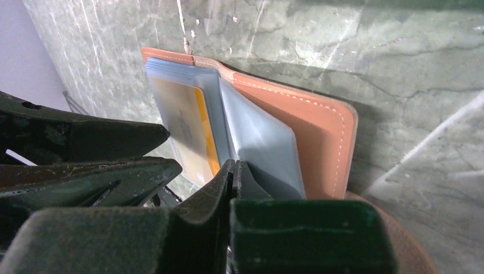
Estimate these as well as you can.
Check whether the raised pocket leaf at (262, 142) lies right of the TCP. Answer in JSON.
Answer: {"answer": true}
